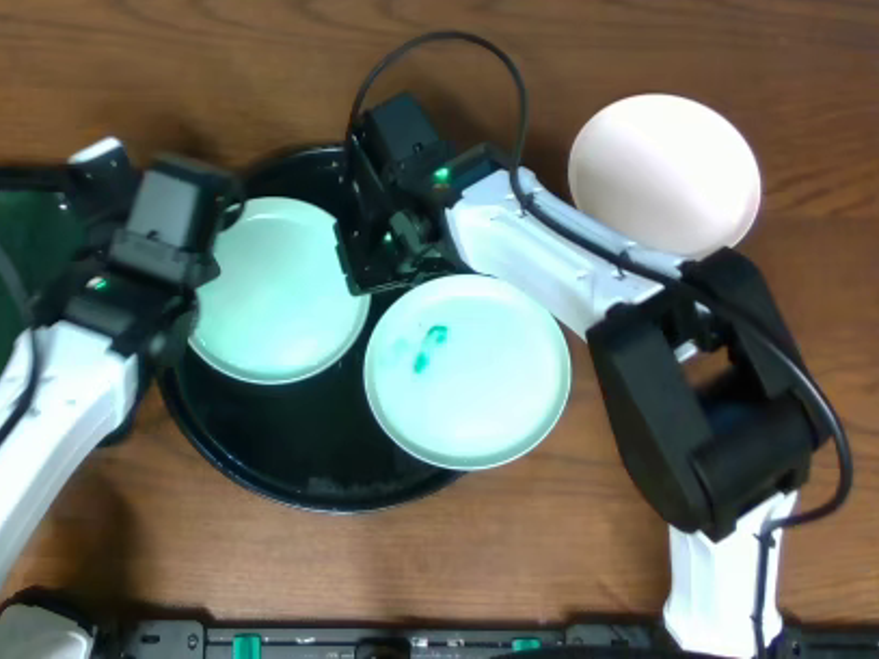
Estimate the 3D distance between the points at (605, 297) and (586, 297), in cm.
1.5
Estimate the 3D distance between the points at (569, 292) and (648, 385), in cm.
8.8
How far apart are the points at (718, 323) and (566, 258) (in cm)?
8.9
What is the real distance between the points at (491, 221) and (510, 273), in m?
0.036
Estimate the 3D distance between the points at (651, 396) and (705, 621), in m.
0.233
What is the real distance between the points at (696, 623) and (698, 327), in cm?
23.5
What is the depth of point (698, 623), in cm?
64.6
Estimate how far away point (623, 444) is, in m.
0.544
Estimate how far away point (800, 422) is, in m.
0.509
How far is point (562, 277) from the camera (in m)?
0.565
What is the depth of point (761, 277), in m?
0.502
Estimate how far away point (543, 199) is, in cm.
62.6
